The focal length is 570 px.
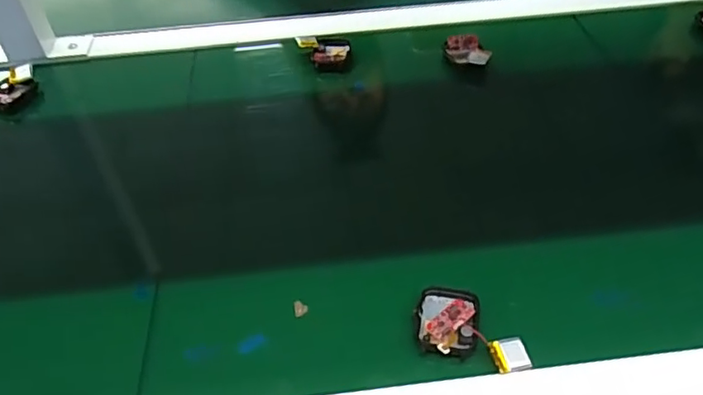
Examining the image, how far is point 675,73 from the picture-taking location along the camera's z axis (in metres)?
1.144

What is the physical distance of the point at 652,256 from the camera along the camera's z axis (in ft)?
1.452

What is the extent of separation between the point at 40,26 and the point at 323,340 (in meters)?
0.460

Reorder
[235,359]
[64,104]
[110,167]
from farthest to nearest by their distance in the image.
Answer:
[110,167] > [64,104] > [235,359]

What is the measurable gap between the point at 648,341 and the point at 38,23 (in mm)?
634

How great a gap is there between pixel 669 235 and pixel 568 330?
4.44 inches

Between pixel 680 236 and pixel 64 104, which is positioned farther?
pixel 64 104

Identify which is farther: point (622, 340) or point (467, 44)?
point (467, 44)

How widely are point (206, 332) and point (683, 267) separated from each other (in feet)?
1.144

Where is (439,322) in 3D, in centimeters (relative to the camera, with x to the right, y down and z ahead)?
(5.3, 7.6, 34.2)

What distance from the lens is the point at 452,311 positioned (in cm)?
34.5

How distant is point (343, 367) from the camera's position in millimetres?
334

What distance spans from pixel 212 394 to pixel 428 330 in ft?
0.428

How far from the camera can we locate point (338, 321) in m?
0.354

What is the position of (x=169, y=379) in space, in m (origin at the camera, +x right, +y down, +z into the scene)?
(-0.106, 0.106, 0.329)

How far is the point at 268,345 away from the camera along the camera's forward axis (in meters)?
0.347

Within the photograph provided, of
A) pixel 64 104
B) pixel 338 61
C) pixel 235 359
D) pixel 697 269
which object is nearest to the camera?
pixel 235 359

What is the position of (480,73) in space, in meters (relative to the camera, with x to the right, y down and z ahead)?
(0.124, -0.120, 0.545)

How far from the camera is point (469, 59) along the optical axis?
53.4cm

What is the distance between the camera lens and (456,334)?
0.335 meters

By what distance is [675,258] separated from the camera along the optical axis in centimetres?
43.0

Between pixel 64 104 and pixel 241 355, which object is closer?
pixel 241 355

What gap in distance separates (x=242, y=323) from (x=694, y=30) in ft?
1.789
